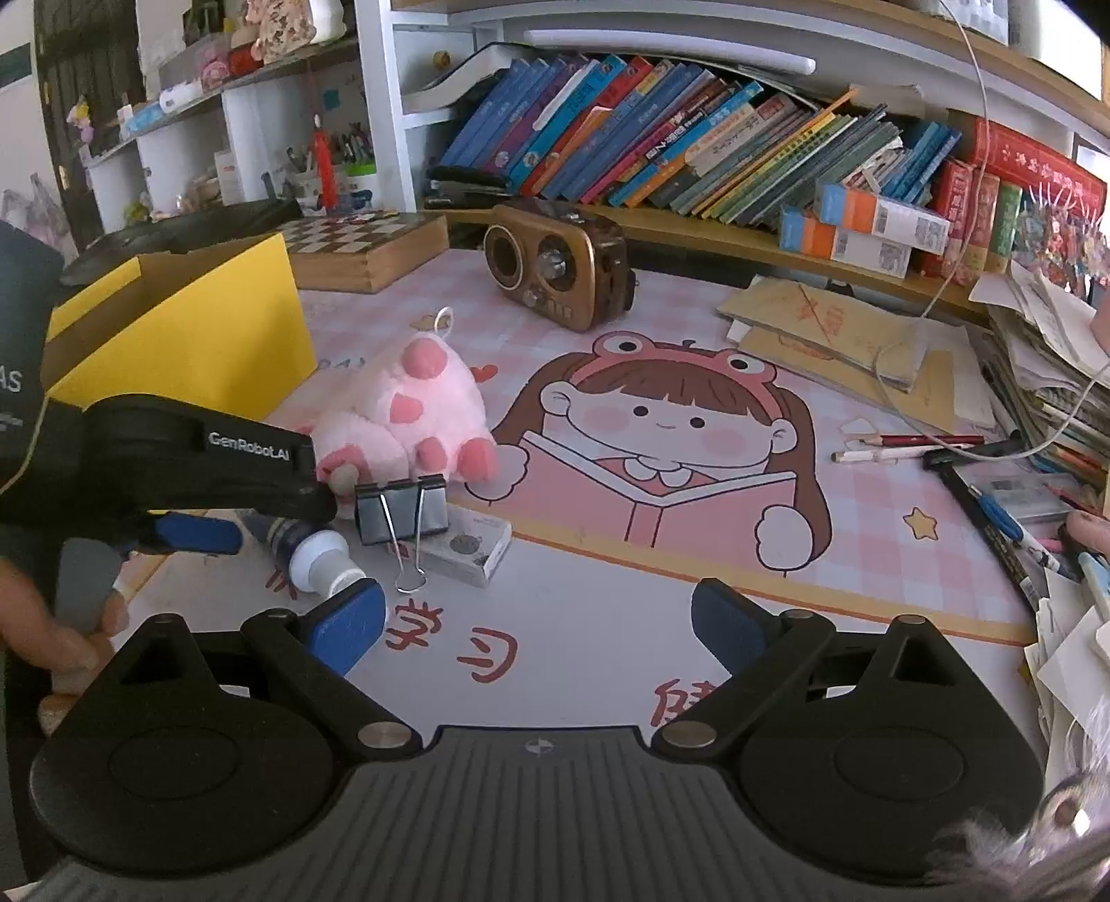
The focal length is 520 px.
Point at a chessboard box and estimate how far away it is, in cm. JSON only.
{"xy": [345, 261], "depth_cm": 46.9}
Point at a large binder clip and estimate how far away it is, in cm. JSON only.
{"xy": [406, 508], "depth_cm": 22.0}
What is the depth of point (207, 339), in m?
0.27
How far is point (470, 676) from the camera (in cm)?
19.5
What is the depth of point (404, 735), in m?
0.06
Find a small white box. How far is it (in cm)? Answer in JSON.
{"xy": [468, 552], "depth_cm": 22.4}
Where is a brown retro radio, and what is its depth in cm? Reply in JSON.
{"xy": [556, 258], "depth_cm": 36.4}
